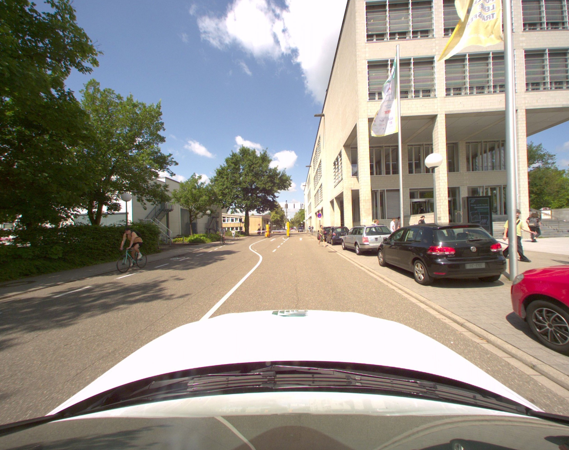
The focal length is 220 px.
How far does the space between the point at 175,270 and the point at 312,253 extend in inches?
277

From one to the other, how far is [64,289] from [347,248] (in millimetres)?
13131

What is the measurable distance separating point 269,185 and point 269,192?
4639 mm

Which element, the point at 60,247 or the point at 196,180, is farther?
the point at 196,180

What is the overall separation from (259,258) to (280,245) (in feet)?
27.0

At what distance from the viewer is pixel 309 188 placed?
67439 millimetres

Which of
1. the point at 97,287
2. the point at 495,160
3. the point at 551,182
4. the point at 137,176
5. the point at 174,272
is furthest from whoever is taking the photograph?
the point at 551,182

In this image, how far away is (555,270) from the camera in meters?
2.56

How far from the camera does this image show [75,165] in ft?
27.9

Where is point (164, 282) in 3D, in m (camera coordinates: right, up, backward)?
(-3.51, -1.66, -6.49)

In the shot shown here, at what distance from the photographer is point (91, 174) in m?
9.37

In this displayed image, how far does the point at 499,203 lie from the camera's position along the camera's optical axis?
68.4 ft

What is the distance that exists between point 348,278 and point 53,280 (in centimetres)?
967

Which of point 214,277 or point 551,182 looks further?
point 551,182

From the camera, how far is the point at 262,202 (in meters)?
49.7

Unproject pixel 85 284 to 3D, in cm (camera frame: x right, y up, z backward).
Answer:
(-607, -180, -680)

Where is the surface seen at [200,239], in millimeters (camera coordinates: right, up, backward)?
(-9611, -1693, -25317)

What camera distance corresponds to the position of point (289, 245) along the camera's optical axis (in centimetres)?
1905

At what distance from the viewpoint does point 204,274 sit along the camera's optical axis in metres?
7.56

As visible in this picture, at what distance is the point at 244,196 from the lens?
1845 inches

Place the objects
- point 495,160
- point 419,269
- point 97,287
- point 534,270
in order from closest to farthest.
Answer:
point 534,270 < point 419,269 < point 97,287 < point 495,160

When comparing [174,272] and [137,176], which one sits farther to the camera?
[137,176]

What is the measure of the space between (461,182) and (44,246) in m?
29.1
